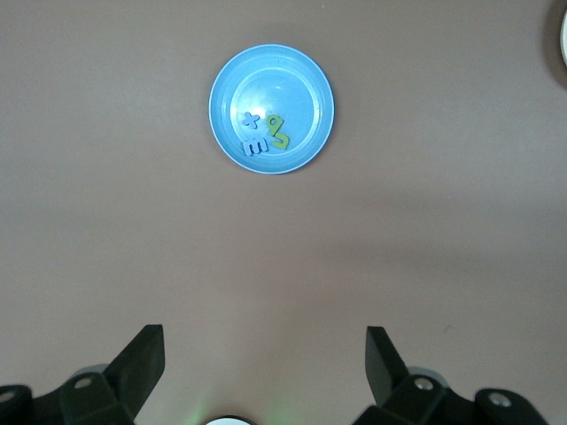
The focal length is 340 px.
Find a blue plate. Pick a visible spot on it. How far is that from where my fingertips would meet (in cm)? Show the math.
Where the fingertips would meet: at (264, 346), depth ≈ 16.4 cm
Blue plate: at (270, 102), depth ≈ 55.8 cm
Forward = object depth − fingertip depth = 55.8 − 16.4 = 39.4 cm
Right of the fingertips ≈ -1.5 cm
Down from the fingertips ≈ -24.8 cm
Total distance = √(forward² + right² + down²) = √(39.4² + (-1.5)² + (-24.8)²) = 46.6 cm
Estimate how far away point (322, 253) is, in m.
0.61
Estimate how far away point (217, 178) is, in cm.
59.2
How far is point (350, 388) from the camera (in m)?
0.67
